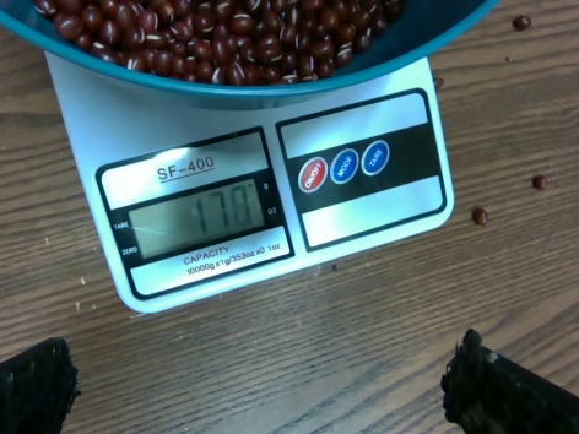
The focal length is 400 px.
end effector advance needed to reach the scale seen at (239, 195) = 8.1 centimeters
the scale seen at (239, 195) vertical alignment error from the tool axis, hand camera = Up: 1.0 centimeters
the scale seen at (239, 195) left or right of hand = Left
